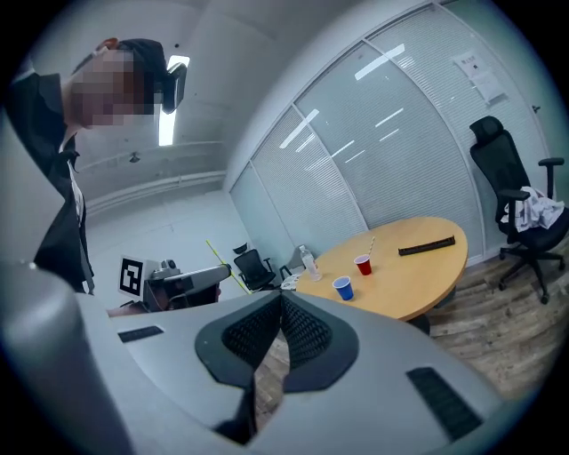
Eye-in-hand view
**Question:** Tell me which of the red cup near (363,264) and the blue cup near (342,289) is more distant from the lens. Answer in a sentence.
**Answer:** Between the red cup near (363,264) and the blue cup near (342,289), the greater distance from the camera belongs to the red cup.

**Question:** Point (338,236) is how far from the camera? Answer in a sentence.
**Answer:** The estimated depth of point (338,236) from the camera is 1.54 metres.

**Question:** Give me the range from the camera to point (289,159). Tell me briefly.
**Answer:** The range from the camera to point (289,159) is 1.62 metres.

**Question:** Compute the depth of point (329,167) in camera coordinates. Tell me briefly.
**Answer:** Looking through the camera, point (329,167) is about 1.33 metres away.

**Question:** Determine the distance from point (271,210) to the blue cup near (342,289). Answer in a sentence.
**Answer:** Between point (271,210) and the blue cup near (342,289), the distance is 1.82 metres.

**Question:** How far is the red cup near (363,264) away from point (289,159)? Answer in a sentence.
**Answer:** The vector from the red cup near (363,264) to point (289,159) has a length of 1.51 metres.

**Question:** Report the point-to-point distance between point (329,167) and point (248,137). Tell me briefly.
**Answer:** Between point (329,167) and point (248,137), the distance is 1.49 metres.

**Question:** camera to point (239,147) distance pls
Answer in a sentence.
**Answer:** From where the picture was taken, point (239,147) is about 2.16 metres away.

